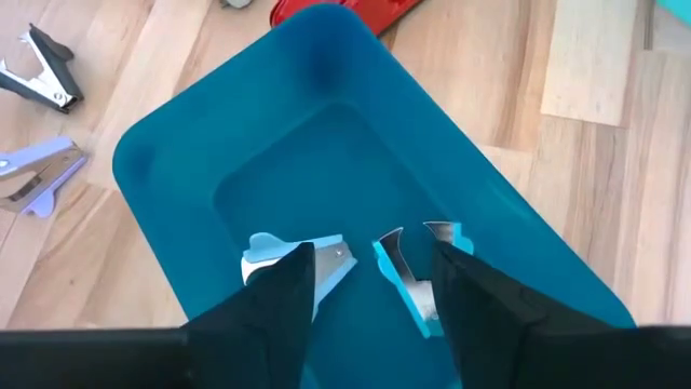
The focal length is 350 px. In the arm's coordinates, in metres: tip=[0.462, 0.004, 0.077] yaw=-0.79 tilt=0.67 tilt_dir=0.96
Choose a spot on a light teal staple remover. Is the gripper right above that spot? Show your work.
Light teal staple remover: at (414, 287)
Spot straight below the gripper: (383, 274)
Gap right in the picture ≈ 0.014 m
Gap up in the picture ≈ -0.007 m
Picture right, in the arm's axes = (cos(yaw), sin(yaw)) = (cos(-0.79), sin(-0.79)) = (0.704, -0.710)
Picture up, in the arm's axes = (-sin(yaw), cos(yaw)) = (0.710, 0.704)
Move = gap right × picture right + gap up × picture up = 0.014 × (0.704, -0.710) + (-0.007) × (0.710, 0.704) = (0.005, -0.015) m
New position = tip + move = (0.462, 0.004) + (0.005, -0.015) = (0.467, -0.011) m
Length of the move = √(0.005² + (-0.015)²) = 0.016 m
Lined up (within 0.02 m)? 0.016 < 0.02, so yes
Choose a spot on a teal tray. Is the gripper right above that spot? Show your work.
Teal tray: at (306, 147)
Spot straight below the gripper: (383, 274)
Gap right in the picture ≈ -0.045 m
Gap up in the picture ≈ 0.075 m
Picture right, in the arm's axes = (cos(yaw), sin(yaw)) = (cos(-0.79), sin(-0.79)) = (0.704, -0.710)
Picture up, in the arm's axes = (-sin(yaw), cos(yaw)) = (0.710, 0.704)
Move = gap right × picture right + gap up × picture up = -0.045 × (0.704, -0.710) + 0.075 × (0.710, 0.704) = (0.022, 0.085) m
New position = tip + move = (0.462, 0.004) + (0.022, 0.085) = (0.484, 0.089) m
Length of the move = √(0.022² + 0.085²) = 0.088 m
Lined up (within 0.02 m)? 0.088 ≥ 0.02, so no
